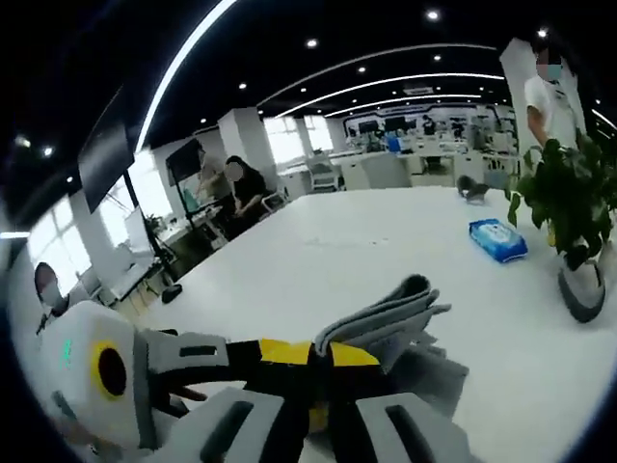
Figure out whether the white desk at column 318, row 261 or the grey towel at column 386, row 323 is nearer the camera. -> grey towel
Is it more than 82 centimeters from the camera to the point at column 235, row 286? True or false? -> False.
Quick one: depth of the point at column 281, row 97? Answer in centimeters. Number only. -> 383.8
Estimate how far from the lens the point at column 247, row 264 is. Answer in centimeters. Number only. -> 65.9
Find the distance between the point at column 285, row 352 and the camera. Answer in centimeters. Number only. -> 8.7
